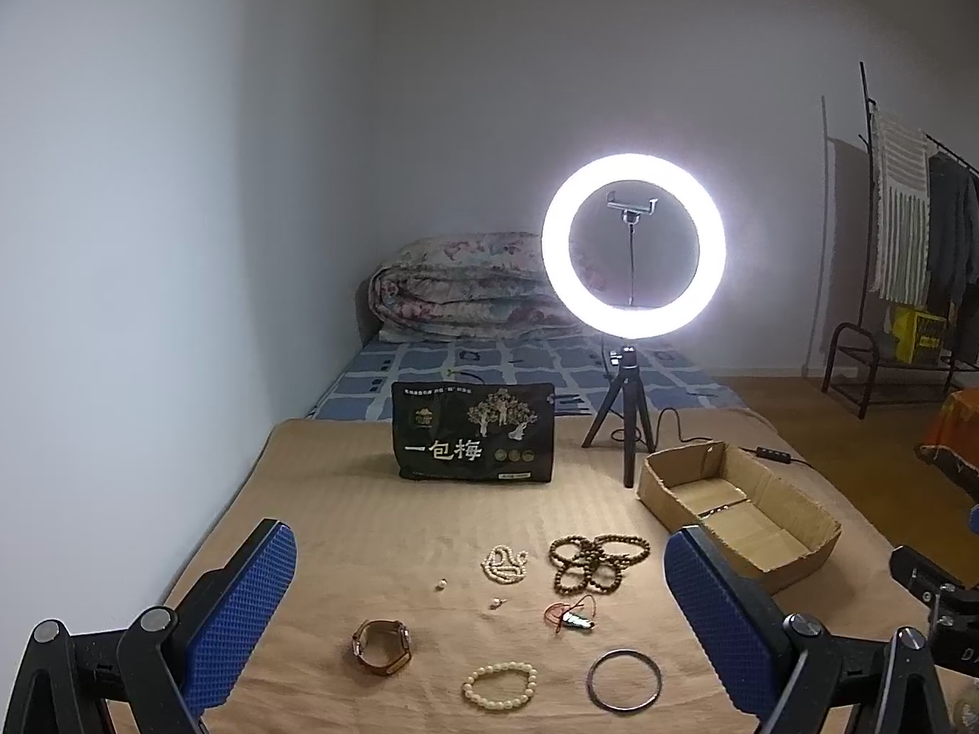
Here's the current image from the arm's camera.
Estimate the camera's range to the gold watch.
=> 38.2 cm
